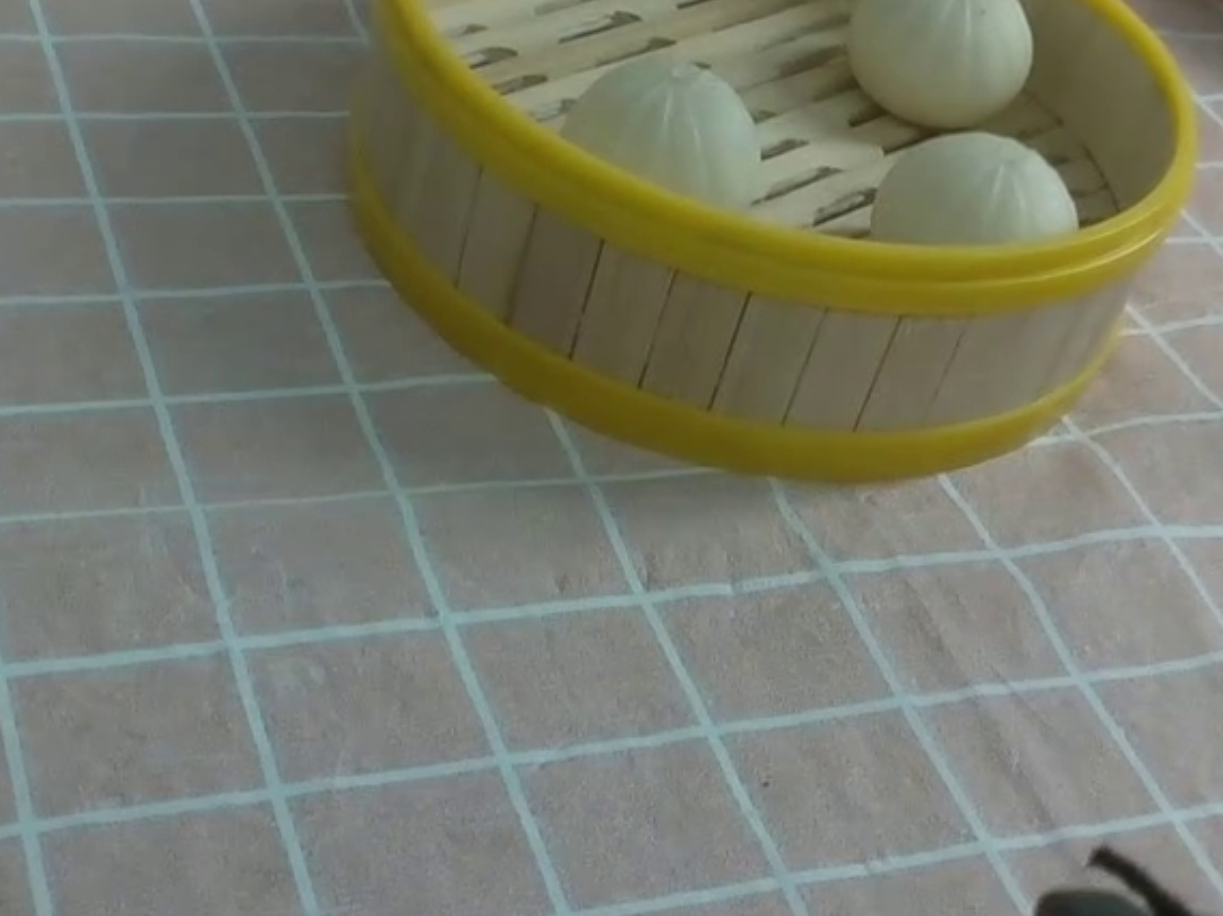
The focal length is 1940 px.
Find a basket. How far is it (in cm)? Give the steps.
Position in the image: (710, 342)
Opposite edges: (374, 31), (1132, 278)
Apparent size = sqrt((1132 - 374)**2 + (278 - 31)**2) = 797 px
Real size ~ 20.1 cm
Distance from the camera = focal length * real size / apparent size = 1940 * 20.1 / 797 = 48.9 cm
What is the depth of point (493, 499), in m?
0.48
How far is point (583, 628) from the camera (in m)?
0.45
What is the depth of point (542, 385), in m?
0.50
